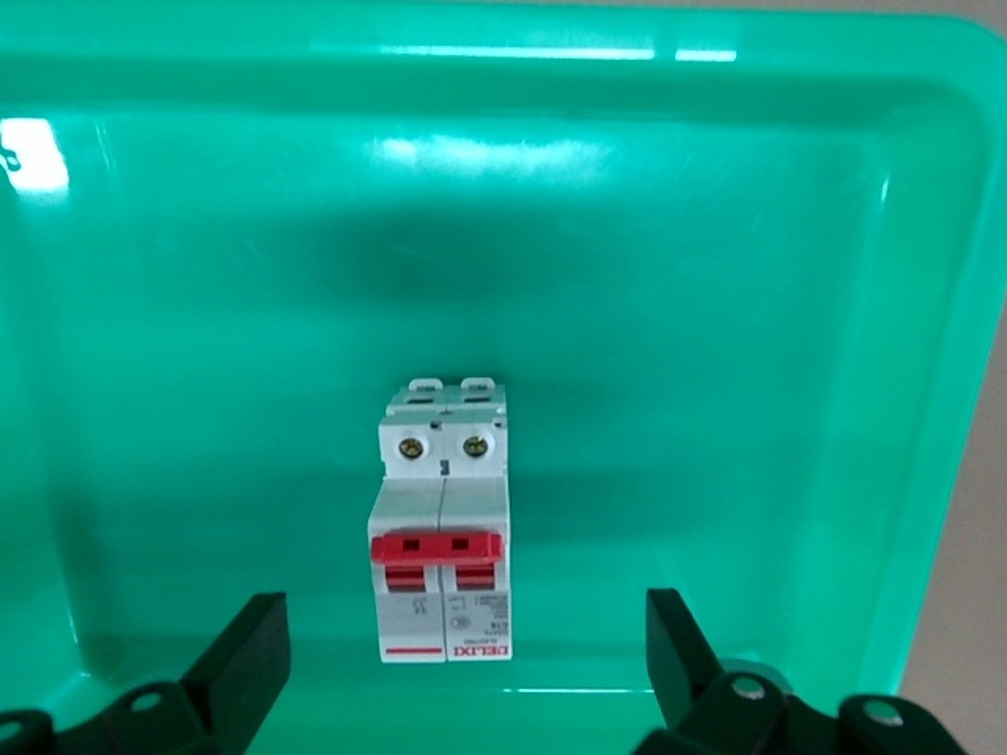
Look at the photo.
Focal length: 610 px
Q1. is the breaker thinner than 3 inches across
Yes or no?
A1. Yes

Q2. What does the breaker measure lengthwise? Give it in inches.
A2. 3.4 inches

Q3. Let me check the distance from the green tray at pixel <711, 232> to the breaker at pixel <438, 527>. Give it in inches.
A3. 4.9 inches

